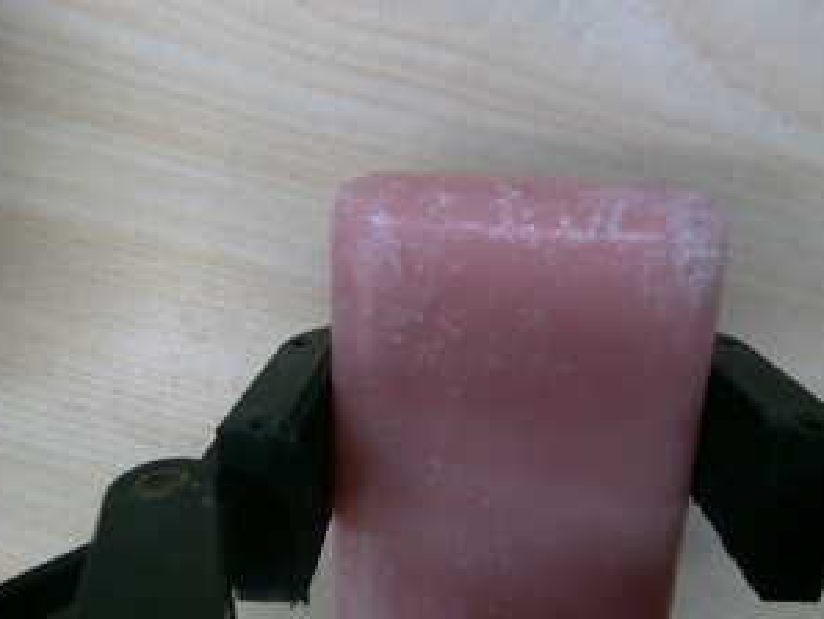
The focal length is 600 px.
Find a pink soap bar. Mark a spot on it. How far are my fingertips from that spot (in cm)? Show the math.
Where the fingertips would meet: at (502, 366), depth ~ 11.2 cm
Pink soap bar: at (526, 288), depth ~ 6.5 cm
Forward = object depth - fingertip depth = 6.5 - 11.2 = -4.7 cm
Right of the fingertips ~ -0.1 cm
Down from the fingertips ~ -1.1 cm
Total distance = sqrt(forward**2 + right**2 + down**2) = sqrt((-4.7)**2 + (-0.1)**2 + (-1.1)**2) = 4.8 cm
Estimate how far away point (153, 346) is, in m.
0.130
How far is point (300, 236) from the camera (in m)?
0.122
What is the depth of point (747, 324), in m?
0.115
